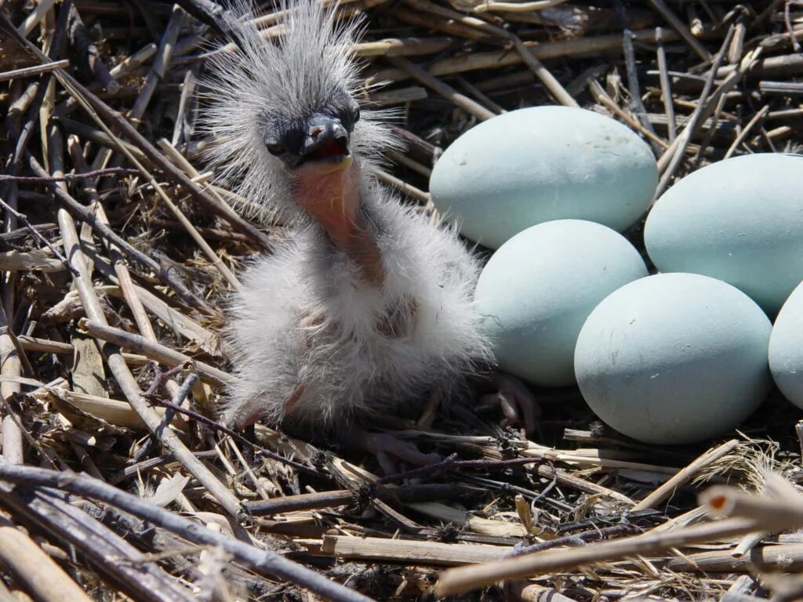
Judging from the image, the thin stick at (130,380) is about 0.066 metres long.
A ruler laid along the egg shell at (543,172) would read about 0.047 metres.
Relative to the camera, the egg shell at (543,172) sits at a depth of 0.271 metres.
